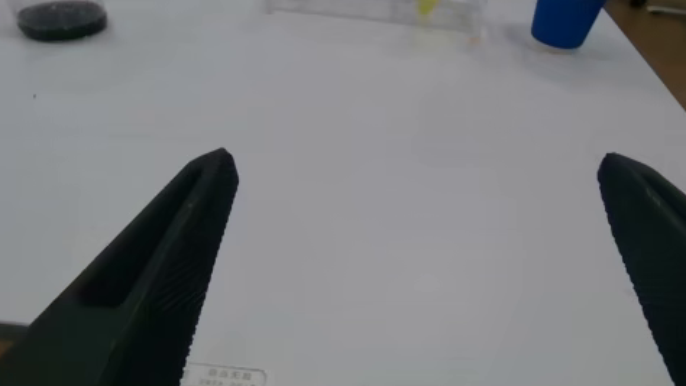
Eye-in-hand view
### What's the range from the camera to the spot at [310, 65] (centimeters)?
About 44.4 centimeters.

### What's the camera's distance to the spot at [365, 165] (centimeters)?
About 34.6 centimeters.

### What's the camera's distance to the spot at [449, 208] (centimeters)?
About 31.7 centimeters.

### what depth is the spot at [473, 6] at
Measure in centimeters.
About 50.9 centimeters.

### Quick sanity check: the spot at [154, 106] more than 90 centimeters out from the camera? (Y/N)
N.

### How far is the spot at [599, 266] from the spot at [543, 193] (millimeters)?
About 68 millimeters.

